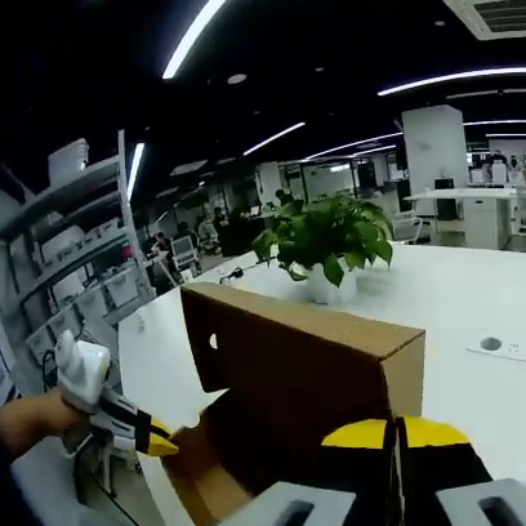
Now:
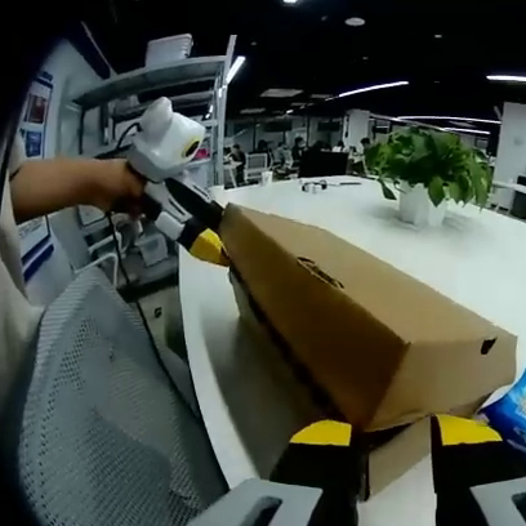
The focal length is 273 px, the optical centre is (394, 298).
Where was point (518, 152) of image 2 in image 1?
[428, 156]
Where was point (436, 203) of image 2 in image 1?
[337, 281]
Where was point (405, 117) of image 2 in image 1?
[313, 156]
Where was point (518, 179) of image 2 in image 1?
[436, 184]
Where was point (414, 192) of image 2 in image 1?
[315, 274]
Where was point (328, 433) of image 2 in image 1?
on the gripper
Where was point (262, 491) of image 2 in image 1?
on the gripper
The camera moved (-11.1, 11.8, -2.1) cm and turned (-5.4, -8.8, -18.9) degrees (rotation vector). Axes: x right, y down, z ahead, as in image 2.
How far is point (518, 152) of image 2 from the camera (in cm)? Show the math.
Same point in image 1: (428, 156)
Lens distortion: too large to triangulate
Depth by eye: about 452.9 cm
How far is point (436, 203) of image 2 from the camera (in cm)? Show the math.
Same point in image 1: (337, 281)
Lens distortion: too large to triangulate
Depth by eye: about 64.1 cm
